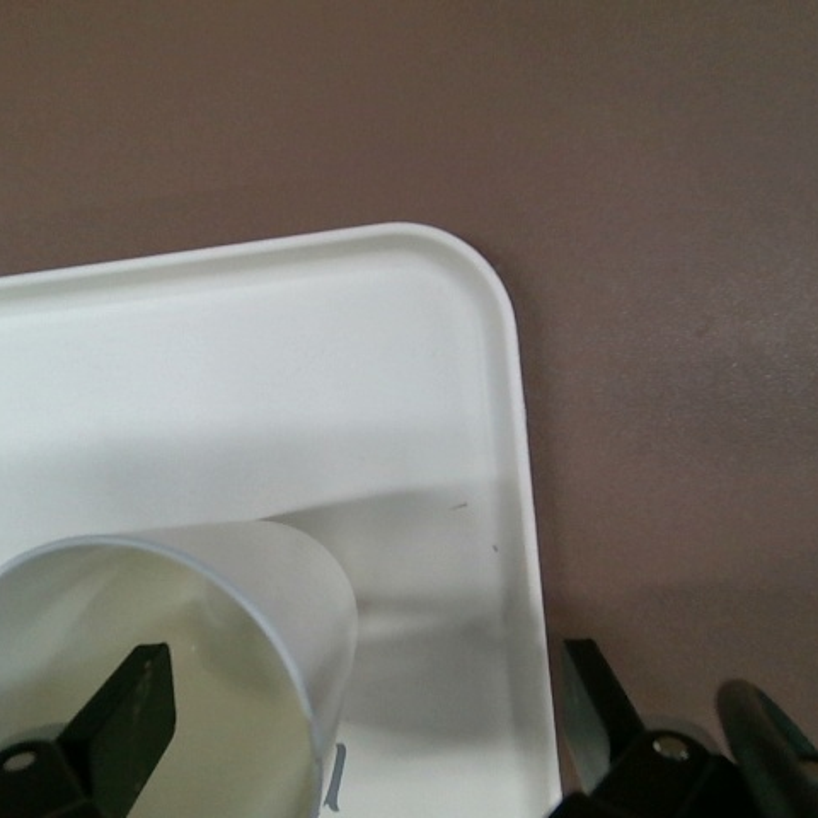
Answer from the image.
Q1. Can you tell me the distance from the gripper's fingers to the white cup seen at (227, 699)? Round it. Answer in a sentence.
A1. The Euclidean distance from the gripper fingertips to the white cup seen at (227, 699) is 5cm.

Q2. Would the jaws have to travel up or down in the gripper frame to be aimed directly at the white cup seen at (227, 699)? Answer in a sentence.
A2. In the gripper's own frame, pointing straight at the white cup seen at (227, 699) requires the gripper to move down.

